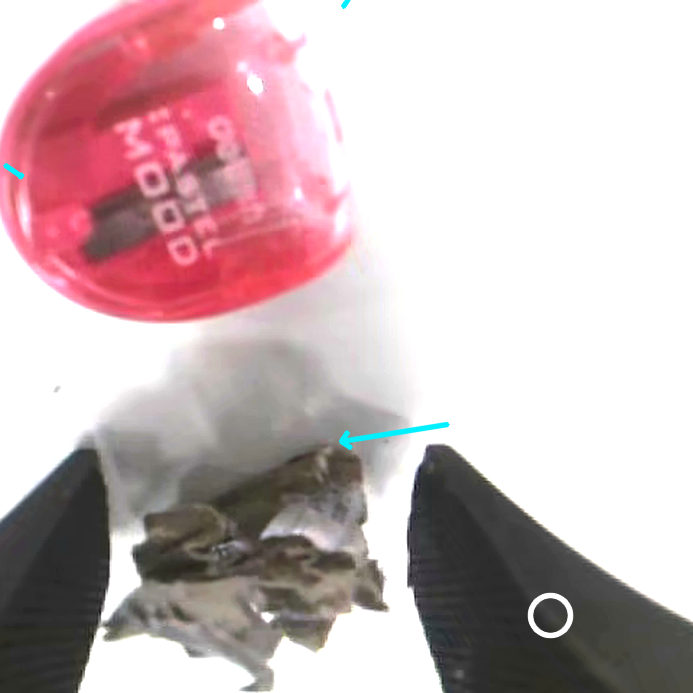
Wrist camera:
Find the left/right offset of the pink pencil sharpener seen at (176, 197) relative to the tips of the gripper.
Left: 0.9 centimetres
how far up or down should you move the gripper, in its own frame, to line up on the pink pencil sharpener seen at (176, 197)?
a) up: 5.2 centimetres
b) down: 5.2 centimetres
a) up: 5.2 centimetres
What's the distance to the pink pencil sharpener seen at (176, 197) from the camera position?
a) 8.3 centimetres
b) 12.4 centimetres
a) 8.3 centimetres
